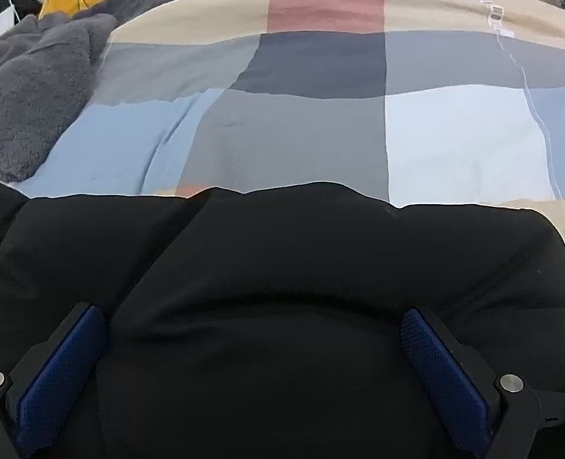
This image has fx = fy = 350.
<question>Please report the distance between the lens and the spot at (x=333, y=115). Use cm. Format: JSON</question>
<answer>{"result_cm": 34.1}</answer>
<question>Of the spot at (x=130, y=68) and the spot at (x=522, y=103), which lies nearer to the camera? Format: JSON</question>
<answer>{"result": "spot at (x=522, y=103)"}</answer>
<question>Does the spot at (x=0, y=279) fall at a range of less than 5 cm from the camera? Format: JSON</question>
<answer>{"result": false}</answer>
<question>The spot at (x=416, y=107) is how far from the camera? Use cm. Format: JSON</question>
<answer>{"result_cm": 33.5}</answer>
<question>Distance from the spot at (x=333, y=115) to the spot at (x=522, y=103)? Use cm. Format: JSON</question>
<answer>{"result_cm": 23.3}</answer>
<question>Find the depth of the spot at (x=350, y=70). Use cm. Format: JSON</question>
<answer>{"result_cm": 38.7}</answer>
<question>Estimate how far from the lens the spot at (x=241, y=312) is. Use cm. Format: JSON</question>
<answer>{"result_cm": 11.2}</answer>
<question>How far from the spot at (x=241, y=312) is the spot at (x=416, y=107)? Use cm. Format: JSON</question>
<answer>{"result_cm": 31.2}</answer>
